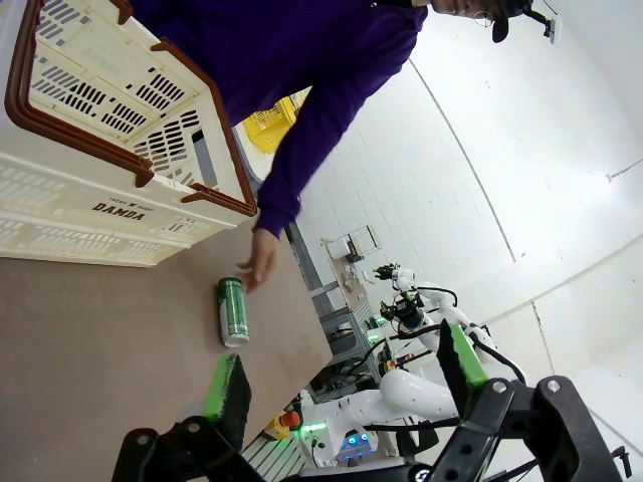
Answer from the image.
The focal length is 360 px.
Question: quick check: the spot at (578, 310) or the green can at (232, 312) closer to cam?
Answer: The green can at (232, 312).

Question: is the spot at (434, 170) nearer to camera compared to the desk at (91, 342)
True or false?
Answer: False.

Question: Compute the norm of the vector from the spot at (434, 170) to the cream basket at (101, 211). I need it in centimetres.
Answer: 443.2 cm.

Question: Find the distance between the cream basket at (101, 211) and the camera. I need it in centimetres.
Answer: 31.5 cm.

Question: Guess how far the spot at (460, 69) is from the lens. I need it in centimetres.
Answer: 420.2 cm.

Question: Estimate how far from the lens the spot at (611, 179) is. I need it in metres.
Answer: 3.535 m.

